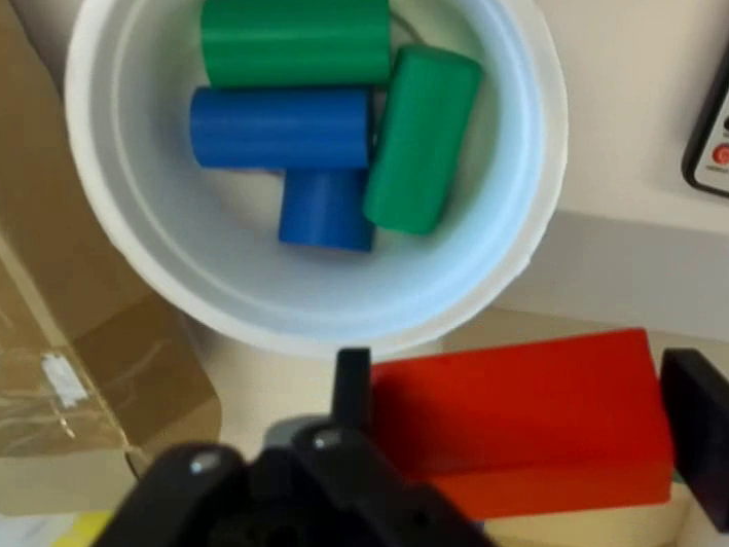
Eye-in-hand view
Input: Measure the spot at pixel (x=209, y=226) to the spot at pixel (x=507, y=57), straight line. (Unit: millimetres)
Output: about 118 millimeters
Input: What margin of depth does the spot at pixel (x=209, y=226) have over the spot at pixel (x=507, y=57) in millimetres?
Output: about 53 millimeters
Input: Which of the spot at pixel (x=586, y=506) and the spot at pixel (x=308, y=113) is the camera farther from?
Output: the spot at pixel (x=308, y=113)
